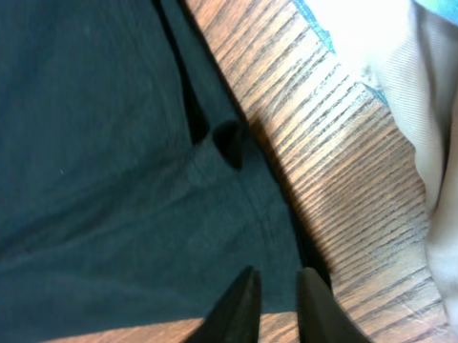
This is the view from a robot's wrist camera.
fingertip distance (the black fabric located at (132, 208)) (inches):
4.6
